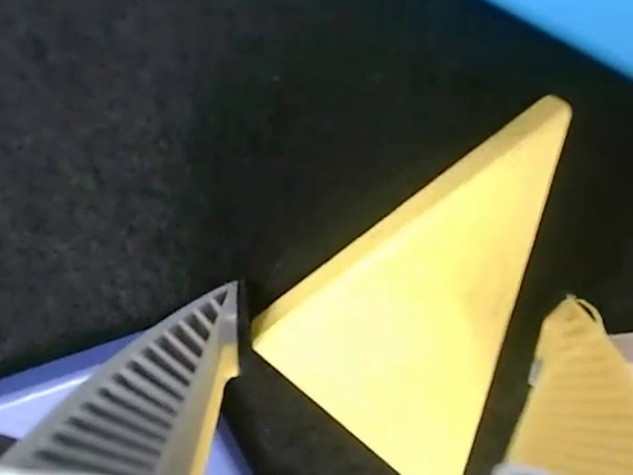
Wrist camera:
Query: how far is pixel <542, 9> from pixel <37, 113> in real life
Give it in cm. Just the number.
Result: 7.7
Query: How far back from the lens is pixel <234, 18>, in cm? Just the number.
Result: 8.3
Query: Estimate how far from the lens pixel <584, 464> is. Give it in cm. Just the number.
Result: 8.4
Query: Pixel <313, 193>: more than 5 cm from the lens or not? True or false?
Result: true
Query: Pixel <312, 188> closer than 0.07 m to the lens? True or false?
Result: false
